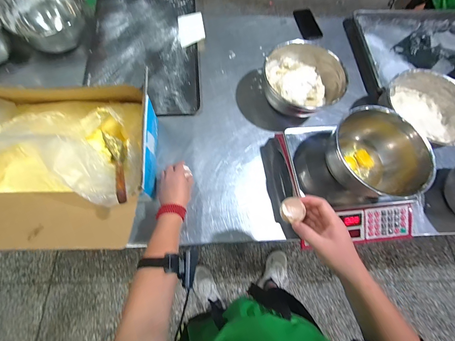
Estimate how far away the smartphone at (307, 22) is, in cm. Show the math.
Opposite edges: (300, 9), (314, 40)
Physical span across the line of sight ≈ 13.7 cm
Apparent span = √((314 - 300)² + (40 - 9)²) = 34 px
Focal length ≈ 230 px
Distance from the camera = focal length · physical span / apparent span = 230 · 13.7 / 34 = 92.7 cm
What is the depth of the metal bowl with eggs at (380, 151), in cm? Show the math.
Opposite edges: (325, 155), (434, 155)
Physical span across the line of sight ≈ 26.3 cm
Apparent span = 434 - 325 = 109 px
Distance from the camera = focal length · physical span / apparent span = 230 · 26.3 / 109 = 55.5 cm
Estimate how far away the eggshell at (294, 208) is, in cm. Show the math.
Opposite edges: (292, 196), (292, 223)
Physical span across the line of sight ≈ 5.1 cm
Apparent span = 223 - 196 = 27 px
Distance from the camera = focal length · physical span / apparent span = 230 · 5.1 / 27 = 43.4 cm
